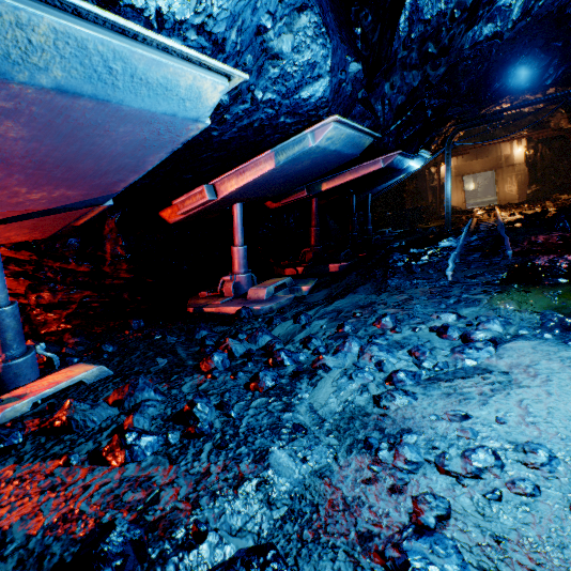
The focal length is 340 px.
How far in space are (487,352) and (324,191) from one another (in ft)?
16.9

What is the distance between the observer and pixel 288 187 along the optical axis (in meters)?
5.53

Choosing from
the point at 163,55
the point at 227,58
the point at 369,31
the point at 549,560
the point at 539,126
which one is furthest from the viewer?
the point at 539,126

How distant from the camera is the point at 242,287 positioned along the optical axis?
18.6 ft

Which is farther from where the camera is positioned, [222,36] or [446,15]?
[446,15]

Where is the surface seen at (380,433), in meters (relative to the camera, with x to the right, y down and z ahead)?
(0.52, 0.81, 1.96)

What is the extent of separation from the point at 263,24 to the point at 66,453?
115 inches

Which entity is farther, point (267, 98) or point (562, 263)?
point (562, 263)

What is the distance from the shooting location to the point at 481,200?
1434 inches

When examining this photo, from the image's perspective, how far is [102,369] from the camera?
2.96 m

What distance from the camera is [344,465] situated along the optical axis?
1760 mm

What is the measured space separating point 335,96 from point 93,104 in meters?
2.73

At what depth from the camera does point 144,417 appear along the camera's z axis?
2149 millimetres

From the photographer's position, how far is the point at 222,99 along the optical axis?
2697mm

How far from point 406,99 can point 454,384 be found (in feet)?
15.3

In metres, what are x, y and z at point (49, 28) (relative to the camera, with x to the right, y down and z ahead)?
(-0.93, -1.01, 1.27)

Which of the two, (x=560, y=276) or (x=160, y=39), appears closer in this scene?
(x=160, y=39)

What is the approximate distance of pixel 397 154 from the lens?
610 centimetres

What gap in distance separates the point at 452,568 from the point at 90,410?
83.1 inches

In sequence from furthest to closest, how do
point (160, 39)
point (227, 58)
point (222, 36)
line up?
1. point (227, 58)
2. point (222, 36)
3. point (160, 39)

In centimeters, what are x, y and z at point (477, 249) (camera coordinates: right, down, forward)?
(416, -80, 747)

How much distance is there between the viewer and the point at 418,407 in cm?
214

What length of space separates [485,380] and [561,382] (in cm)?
40
